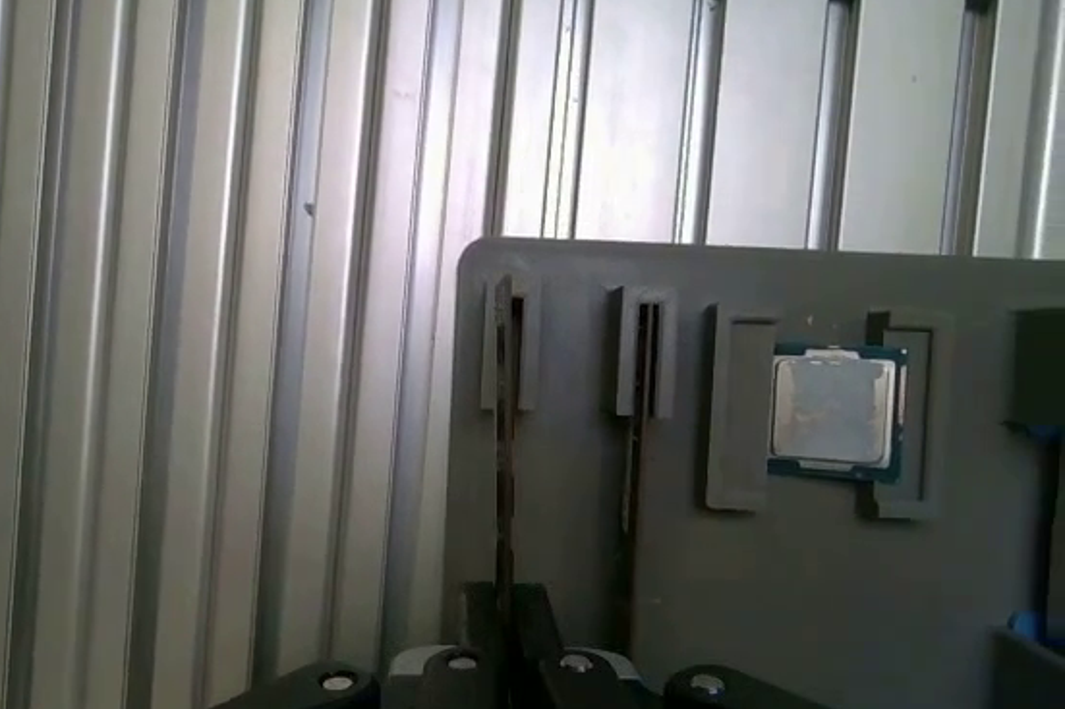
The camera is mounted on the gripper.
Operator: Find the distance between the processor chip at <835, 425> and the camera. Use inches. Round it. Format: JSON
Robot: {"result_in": 8}
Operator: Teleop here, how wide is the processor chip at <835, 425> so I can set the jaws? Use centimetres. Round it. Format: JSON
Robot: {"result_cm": 3}
